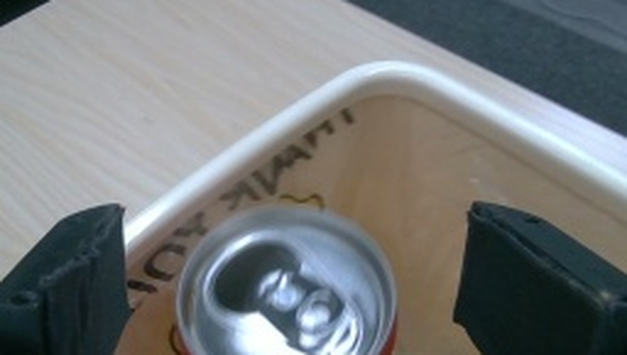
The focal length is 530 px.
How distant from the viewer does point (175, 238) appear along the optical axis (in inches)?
6.32

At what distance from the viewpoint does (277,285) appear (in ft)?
0.443

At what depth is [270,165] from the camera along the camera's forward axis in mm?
180

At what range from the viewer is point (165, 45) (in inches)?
16.60

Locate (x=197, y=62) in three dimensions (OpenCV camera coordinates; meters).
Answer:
(-0.091, -0.090, 0.411)

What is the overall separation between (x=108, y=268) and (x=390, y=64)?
14.0 cm

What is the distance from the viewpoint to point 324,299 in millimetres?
132

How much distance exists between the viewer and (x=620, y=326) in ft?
0.226

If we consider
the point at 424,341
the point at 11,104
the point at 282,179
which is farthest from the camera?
the point at 11,104

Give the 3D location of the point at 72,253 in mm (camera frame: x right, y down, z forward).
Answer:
(-36, 11, 74)

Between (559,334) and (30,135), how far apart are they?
1.209ft

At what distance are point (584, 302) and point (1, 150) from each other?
374 mm

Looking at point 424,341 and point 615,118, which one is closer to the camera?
point 424,341

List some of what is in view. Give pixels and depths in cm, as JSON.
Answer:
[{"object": "red drink can", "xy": [285, 304], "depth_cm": 13.1}, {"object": "cream bin", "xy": [513, 118], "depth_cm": 18.3}]

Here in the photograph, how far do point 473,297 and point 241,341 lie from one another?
0.187ft

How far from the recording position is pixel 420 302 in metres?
0.265

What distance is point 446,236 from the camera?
230mm

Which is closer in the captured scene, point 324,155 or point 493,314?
point 493,314
